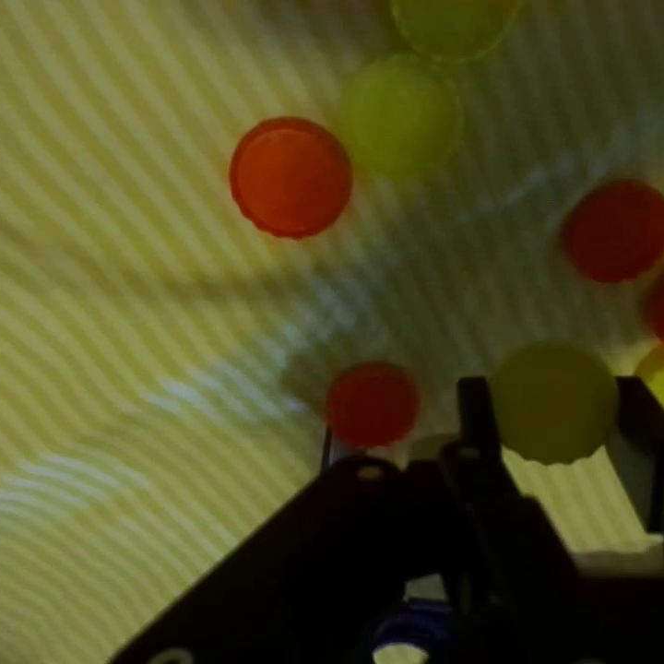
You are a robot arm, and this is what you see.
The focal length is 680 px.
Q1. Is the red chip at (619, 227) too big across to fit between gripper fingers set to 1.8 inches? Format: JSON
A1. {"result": false}

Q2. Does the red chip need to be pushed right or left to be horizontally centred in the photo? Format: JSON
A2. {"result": "left"}

